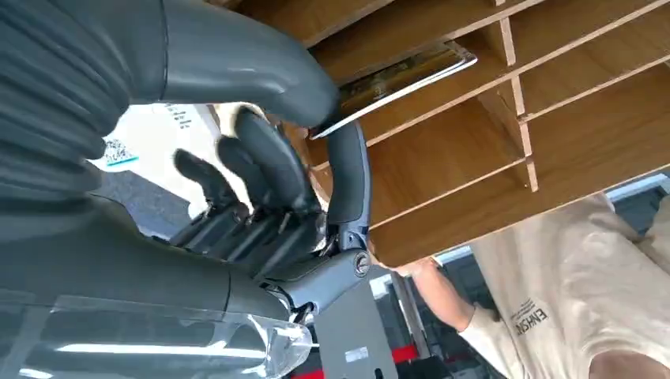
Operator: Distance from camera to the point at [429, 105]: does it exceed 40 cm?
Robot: No.
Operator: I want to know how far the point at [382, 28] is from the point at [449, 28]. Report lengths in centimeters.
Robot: It comes to 3.0 cm.
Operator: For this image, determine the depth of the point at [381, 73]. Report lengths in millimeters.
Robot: Close to 141 mm.
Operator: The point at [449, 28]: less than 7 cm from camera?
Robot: No.
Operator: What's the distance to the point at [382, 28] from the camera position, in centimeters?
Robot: The depth is 15.2 cm.
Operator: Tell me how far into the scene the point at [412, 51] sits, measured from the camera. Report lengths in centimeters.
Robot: 14.0 cm from the camera.
